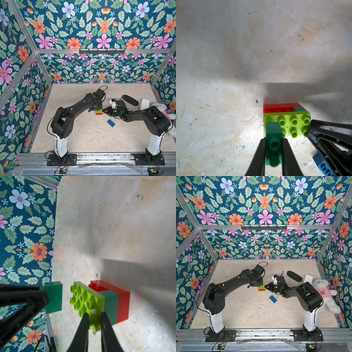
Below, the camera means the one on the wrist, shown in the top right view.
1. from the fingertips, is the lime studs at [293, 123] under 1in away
no
